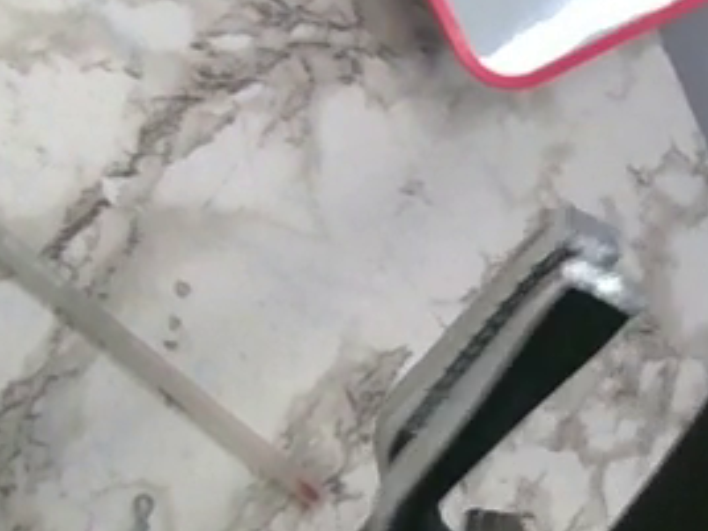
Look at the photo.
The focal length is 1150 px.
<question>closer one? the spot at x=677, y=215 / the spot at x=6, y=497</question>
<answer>The spot at x=6, y=497 is closest.</answer>
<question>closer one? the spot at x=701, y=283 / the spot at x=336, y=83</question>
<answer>The spot at x=336, y=83 is closest.</answer>
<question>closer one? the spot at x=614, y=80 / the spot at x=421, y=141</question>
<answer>The spot at x=421, y=141 is closest.</answer>
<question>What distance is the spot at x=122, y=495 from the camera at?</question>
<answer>Close to 340 mm.</answer>
